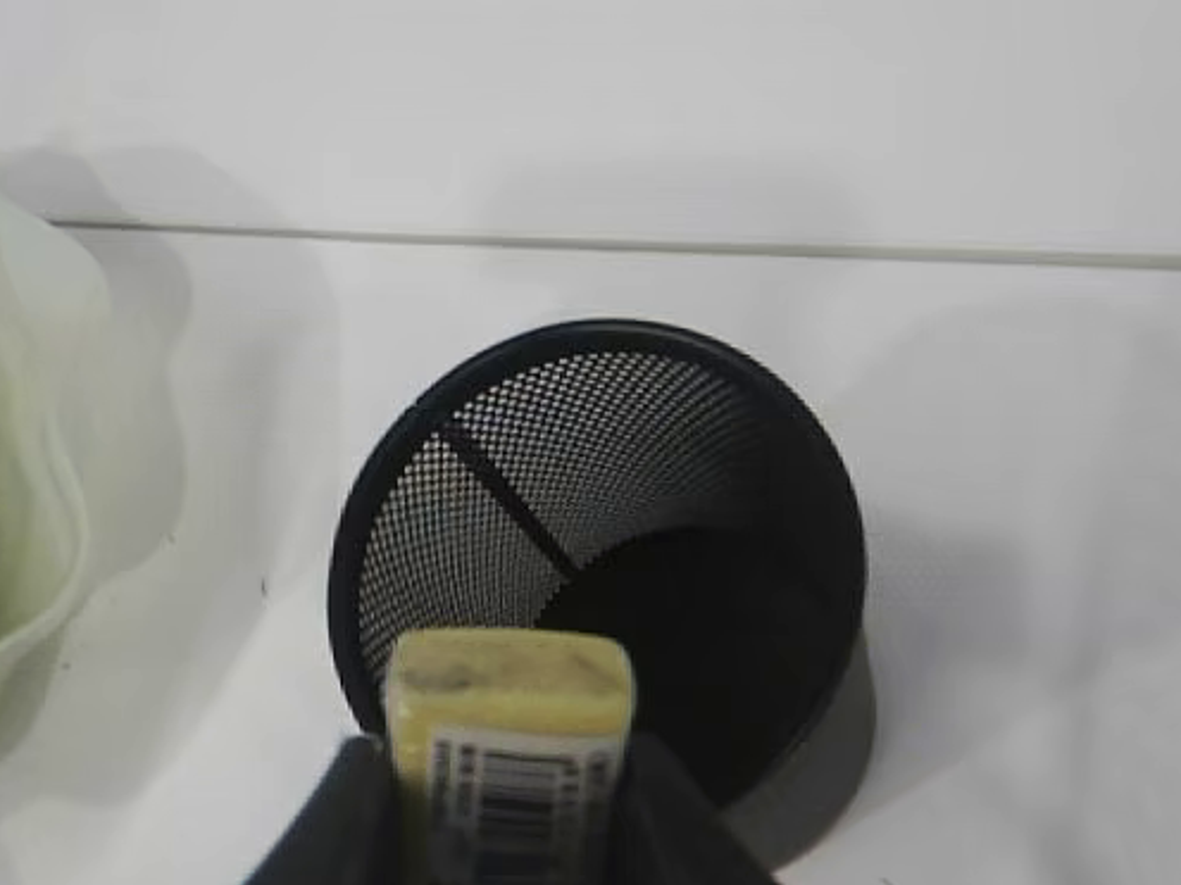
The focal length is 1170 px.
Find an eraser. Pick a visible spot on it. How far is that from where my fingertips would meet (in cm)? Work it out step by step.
Where the fingertips would meet: pixel (496, 770), depth ≈ 12.1 cm
Eraser: pixel (510, 798), depth ≈ 10.4 cm
Forward = object depth − fingertip depth = 10.4 − 12.1 = -1.7 cm
Right of the fingertips ≈ 0.1 cm
Down from the fingertips ≈ -0.1 cm
Straight-line distance = √(forward² + right² + down²) = √((-1.7)² + 0.1² + (-0.1)²) = 1.7 cm
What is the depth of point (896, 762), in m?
0.25
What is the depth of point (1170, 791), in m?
0.23
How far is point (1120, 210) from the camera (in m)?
0.27
